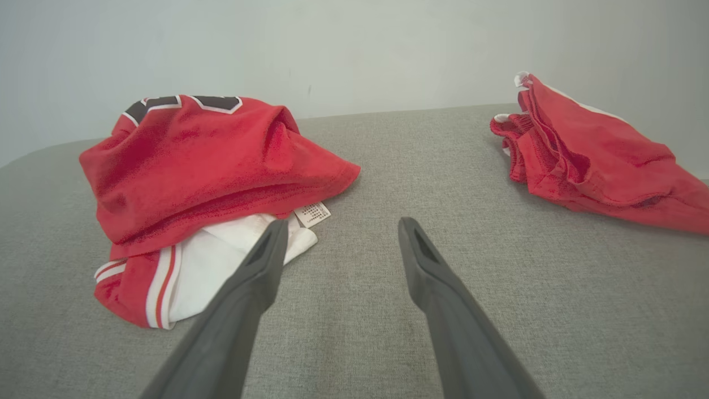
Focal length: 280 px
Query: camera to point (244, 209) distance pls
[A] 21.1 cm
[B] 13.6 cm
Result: [A]
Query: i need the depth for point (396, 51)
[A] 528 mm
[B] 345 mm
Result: [A]
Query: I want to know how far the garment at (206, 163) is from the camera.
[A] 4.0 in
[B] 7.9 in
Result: [B]
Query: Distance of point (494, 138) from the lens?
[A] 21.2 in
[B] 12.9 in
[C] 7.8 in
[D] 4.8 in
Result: [B]
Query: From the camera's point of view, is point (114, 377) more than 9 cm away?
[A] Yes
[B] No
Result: [A]
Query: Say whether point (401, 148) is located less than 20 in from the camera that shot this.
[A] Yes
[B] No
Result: [A]
